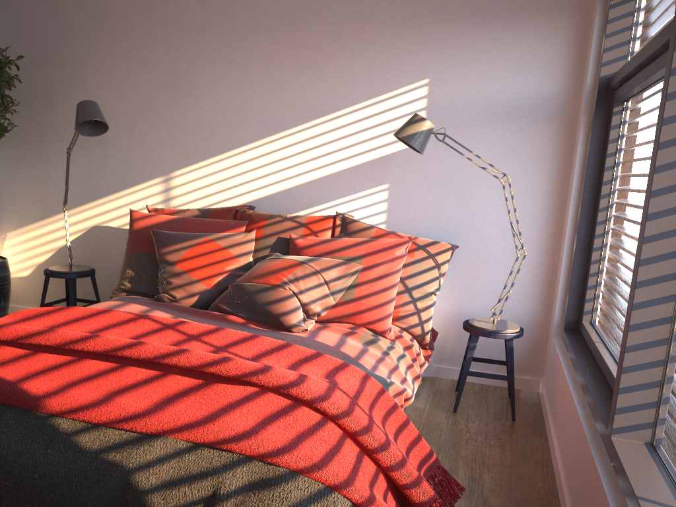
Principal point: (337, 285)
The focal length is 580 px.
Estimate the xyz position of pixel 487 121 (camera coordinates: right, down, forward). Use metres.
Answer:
(0.89, -0.98, 3.50)

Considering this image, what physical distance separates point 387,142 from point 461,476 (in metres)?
2.07

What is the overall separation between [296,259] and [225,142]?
4.33 feet

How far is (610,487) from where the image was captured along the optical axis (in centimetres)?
174

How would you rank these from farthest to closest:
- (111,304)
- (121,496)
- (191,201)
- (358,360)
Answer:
(191,201) > (111,304) > (358,360) > (121,496)

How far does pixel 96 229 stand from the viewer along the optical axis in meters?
4.34

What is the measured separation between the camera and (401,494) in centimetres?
196

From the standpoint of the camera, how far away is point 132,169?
4.18m

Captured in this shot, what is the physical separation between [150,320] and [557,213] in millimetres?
2405

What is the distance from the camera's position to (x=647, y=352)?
1.87m

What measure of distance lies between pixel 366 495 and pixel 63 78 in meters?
3.86

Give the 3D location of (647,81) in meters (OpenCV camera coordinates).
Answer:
(1.27, -0.84, 2.41)

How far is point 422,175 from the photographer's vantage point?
3651 millimetres

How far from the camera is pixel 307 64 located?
3.72 m

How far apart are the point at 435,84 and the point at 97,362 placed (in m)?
2.53

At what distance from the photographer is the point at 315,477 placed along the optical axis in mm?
1694

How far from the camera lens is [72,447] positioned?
184 centimetres

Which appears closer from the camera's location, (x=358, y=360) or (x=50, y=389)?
(x=50, y=389)

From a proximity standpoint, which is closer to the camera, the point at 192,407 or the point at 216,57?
the point at 192,407

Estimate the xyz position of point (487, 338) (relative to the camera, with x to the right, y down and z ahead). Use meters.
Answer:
(0.95, 0.34, 3.72)

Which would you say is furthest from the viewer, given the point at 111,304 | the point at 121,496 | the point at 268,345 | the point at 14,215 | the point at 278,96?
the point at 14,215

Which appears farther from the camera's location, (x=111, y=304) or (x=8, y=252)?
(x=8, y=252)

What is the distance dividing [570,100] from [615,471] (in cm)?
230
